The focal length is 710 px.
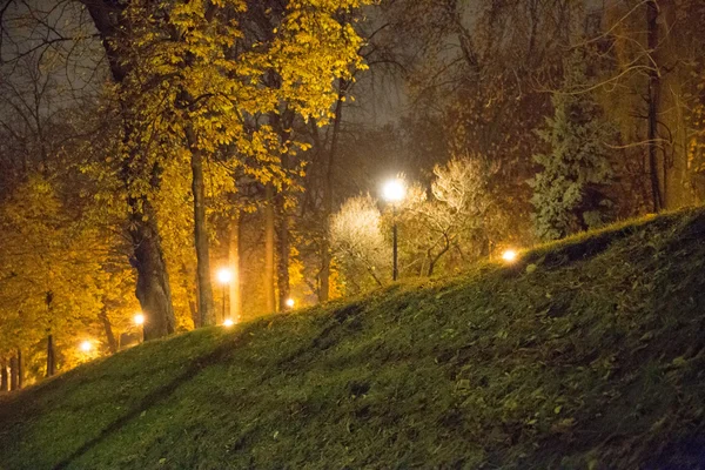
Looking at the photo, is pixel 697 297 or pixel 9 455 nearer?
pixel 697 297

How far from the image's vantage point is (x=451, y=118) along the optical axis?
2727 centimetres

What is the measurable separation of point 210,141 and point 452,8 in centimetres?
594

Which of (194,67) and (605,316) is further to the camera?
(194,67)

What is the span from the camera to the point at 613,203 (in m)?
25.1

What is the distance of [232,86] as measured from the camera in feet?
46.3

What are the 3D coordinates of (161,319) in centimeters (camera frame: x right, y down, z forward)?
(-464, 204, 1722)

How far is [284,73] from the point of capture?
1467 centimetres

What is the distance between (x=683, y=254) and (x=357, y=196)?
26.0 m

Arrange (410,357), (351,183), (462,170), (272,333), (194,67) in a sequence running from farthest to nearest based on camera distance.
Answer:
(351,183) > (462,170) > (194,67) > (272,333) > (410,357)

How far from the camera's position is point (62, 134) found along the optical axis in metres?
23.7

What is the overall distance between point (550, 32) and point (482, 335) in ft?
13.4

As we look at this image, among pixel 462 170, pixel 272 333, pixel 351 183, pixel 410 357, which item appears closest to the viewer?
pixel 410 357

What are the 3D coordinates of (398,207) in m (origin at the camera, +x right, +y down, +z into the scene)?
(1.72, -1.02, 26.28)

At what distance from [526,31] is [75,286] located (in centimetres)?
2457

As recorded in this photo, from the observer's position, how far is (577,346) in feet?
18.1

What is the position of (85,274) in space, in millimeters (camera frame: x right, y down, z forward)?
(-10907, 1606, 28906)

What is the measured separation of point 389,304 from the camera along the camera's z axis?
913 cm

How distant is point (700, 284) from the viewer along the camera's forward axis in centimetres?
536

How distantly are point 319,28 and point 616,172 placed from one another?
50.0 feet

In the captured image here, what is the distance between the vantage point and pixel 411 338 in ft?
25.0

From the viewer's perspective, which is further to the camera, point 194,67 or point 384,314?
point 194,67

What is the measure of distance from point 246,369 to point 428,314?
2.99 metres
